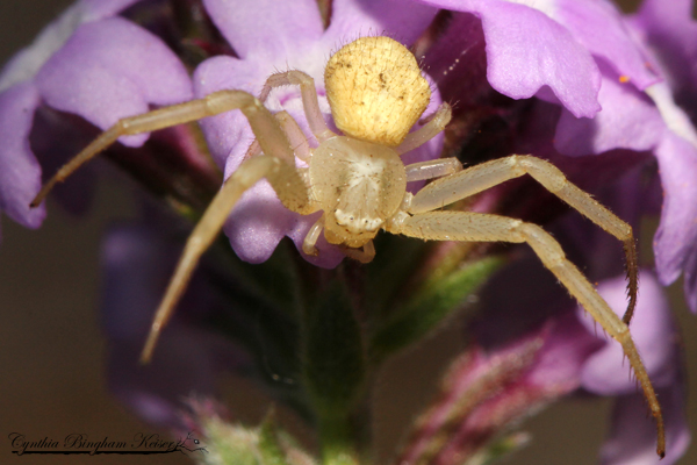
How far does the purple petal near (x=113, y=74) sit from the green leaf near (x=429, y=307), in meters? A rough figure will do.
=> roughly 0.01 m
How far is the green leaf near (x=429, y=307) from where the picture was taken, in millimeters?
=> It's about 38 mm away.
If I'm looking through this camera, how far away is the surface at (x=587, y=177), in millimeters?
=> About 38 mm.
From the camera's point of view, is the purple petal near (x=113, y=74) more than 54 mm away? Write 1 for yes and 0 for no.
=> 0
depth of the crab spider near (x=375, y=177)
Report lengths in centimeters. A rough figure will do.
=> 4 cm or so.
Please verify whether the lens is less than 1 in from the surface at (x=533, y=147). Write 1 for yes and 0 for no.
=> 0
